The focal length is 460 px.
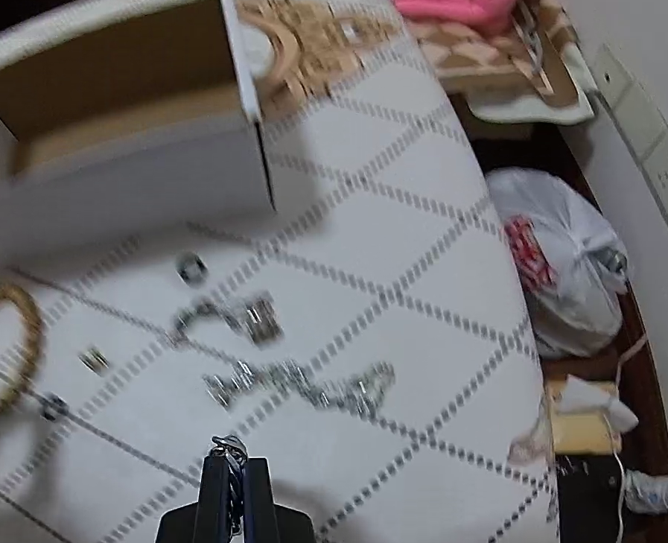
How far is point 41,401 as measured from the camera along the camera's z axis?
0.612 ft

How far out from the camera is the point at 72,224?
20.2 cm

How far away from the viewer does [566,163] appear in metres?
0.737

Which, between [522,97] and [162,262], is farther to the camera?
[522,97]

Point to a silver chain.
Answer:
(230, 448)

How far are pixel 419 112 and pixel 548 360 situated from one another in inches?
20.19

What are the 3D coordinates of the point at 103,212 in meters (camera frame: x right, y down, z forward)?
(-0.110, -0.032, 0.203)

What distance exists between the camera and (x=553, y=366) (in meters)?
0.635

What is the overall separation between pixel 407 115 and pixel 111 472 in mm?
252

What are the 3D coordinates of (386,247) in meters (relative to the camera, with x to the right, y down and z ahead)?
(0.026, -0.012, 0.226)

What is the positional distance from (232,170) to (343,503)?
153mm

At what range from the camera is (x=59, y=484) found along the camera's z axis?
169 mm

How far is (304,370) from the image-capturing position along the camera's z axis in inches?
7.80

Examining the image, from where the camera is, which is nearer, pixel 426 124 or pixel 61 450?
pixel 61 450

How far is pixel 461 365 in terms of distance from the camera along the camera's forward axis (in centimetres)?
20.1

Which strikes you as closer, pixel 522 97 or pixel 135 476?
pixel 135 476

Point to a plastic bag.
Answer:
(565, 272)

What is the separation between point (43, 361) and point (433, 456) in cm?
19.5

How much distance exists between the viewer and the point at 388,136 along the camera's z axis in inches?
10.16

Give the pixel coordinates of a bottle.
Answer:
(658, 492)
